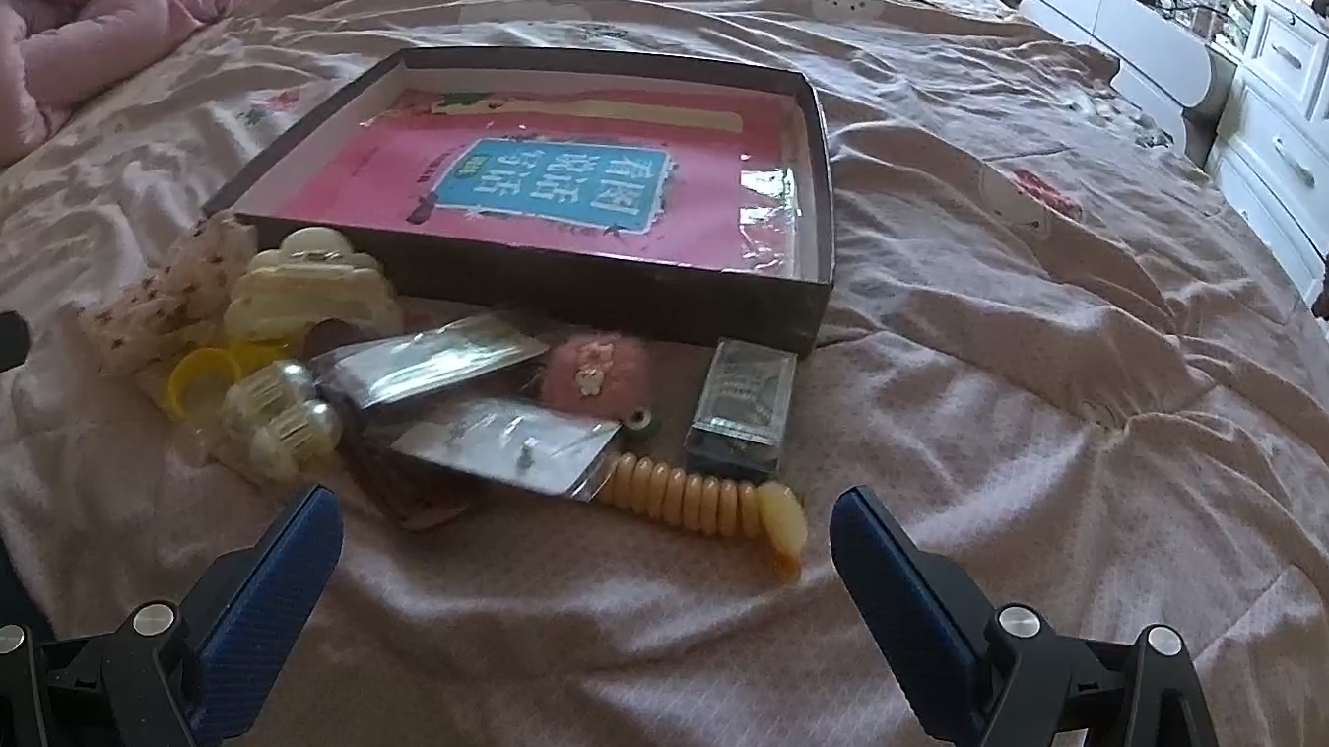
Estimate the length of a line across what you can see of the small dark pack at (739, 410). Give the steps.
True size: about 2.9 cm
Edges: (698, 402), (786, 421)
Size in the image = sqrt((786 - 698)^2 + (421 - 402)^2) = 90 px
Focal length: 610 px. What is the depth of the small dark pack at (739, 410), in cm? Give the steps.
Distance = focal length * true size / size in the image = 610 * 2.9 / 90 = 19.7 cm
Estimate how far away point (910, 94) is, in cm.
40.2
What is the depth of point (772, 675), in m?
0.140
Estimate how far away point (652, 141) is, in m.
0.363
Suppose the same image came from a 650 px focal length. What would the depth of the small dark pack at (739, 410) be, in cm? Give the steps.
Distance = focal length * true size / size in the image = 650 * 2.9 / 90 = 20.9 cm
